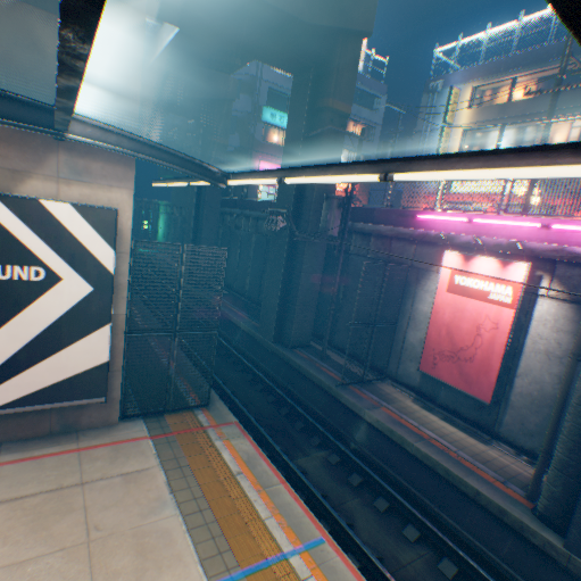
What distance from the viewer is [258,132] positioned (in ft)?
109

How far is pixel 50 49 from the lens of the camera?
277 inches

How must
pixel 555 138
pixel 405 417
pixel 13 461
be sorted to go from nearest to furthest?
pixel 13 461 < pixel 405 417 < pixel 555 138

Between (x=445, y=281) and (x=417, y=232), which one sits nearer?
(x=445, y=281)

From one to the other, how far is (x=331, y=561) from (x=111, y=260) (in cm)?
725

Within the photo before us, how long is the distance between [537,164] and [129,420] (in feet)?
33.7

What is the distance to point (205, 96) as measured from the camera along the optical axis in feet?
82.5

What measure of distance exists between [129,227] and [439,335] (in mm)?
10273

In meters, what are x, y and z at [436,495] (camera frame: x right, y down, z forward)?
(3.98, 5.63, 10.01)

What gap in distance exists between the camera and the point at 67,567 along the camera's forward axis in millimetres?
5596

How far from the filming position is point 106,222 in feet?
24.5

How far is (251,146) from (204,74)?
850 centimetres

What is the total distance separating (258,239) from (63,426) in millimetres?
17881

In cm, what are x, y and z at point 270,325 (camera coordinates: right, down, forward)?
(-104, 177, 1806)

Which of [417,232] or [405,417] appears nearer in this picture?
[405,417]

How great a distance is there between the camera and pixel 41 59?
7006 mm

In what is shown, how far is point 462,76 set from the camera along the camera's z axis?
90.6 feet

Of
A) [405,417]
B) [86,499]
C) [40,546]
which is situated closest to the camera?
[40,546]

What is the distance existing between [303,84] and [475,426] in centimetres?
1531

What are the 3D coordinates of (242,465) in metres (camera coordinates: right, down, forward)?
(-1.16, 4.22, 8.68)

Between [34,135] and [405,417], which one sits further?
[405,417]

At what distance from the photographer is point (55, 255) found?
7.12 metres

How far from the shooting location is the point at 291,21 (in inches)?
531
